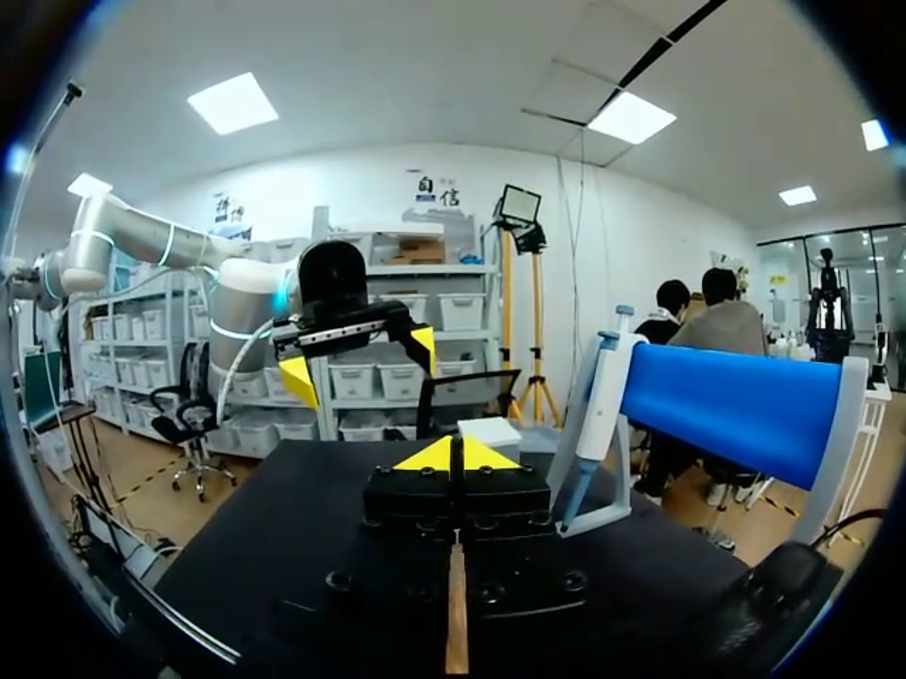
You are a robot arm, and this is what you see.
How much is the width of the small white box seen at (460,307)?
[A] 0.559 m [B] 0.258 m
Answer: B
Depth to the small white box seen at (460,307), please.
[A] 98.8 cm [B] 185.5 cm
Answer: B
